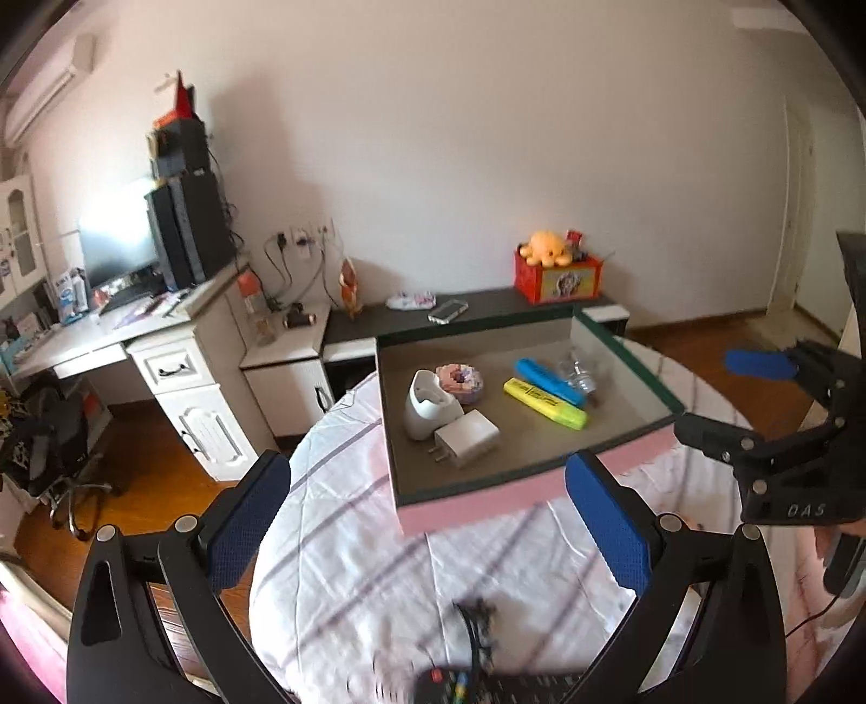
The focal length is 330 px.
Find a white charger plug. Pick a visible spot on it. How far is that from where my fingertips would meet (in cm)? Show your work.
Where the fingertips would meet: at (424, 443), depth ≈ 13.1 cm
White charger plug: at (468, 437), depth ≈ 29.3 cm
Forward = object depth - fingertip depth = 29.3 - 13.1 = 16.2 cm
Right of the fingertips ≈ 4.0 cm
Down from the fingertips ≈ 3.9 cm
Distance = sqrt(forward^2 + right^2 + down^2) = sqrt(16.2^2 + 4.0^2 + 3.9^2) = 17.1 cm
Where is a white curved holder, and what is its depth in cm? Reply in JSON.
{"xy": [427, 404], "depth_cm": 29.4}
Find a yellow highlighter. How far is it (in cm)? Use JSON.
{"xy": [544, 402], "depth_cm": 33.1}
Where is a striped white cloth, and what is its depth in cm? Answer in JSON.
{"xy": [351, 569], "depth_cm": 21.3}
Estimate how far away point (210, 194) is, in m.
0.886
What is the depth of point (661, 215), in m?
1.297
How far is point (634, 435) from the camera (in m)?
0.234
